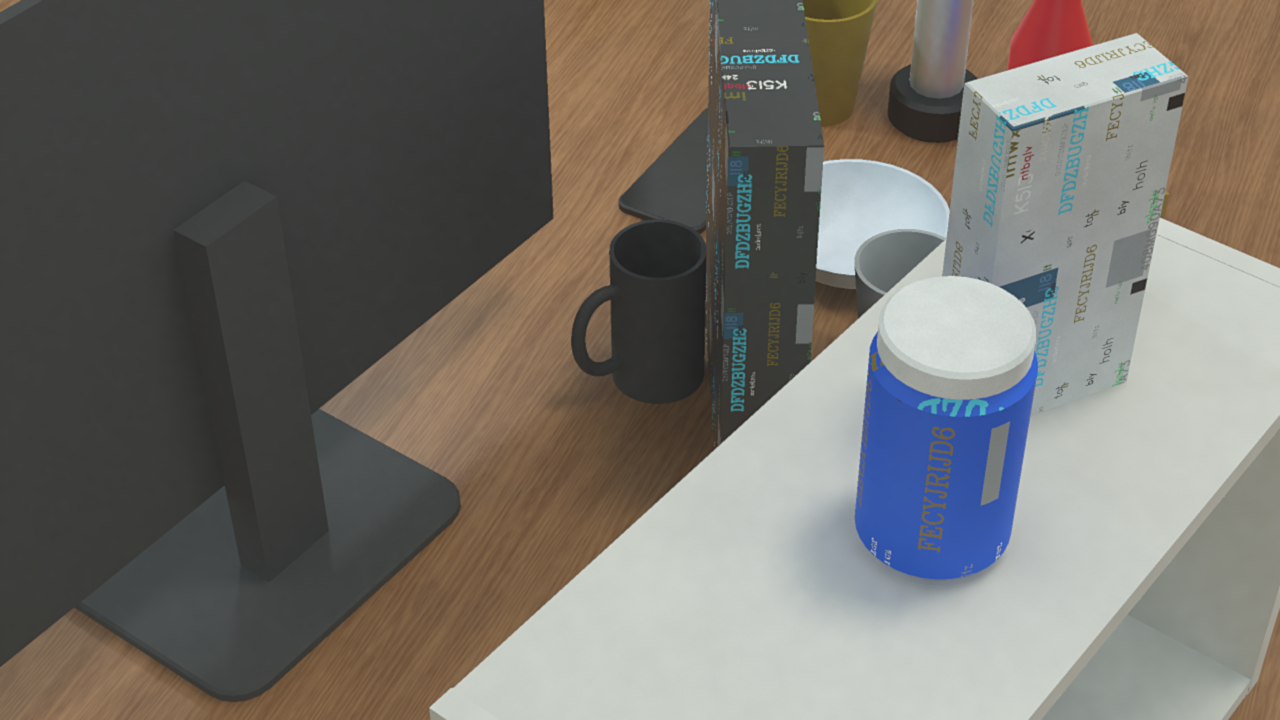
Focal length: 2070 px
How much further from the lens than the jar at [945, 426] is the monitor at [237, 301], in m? About 0.31m
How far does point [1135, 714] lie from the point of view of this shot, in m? About 1.21m
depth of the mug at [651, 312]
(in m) About 1.38m
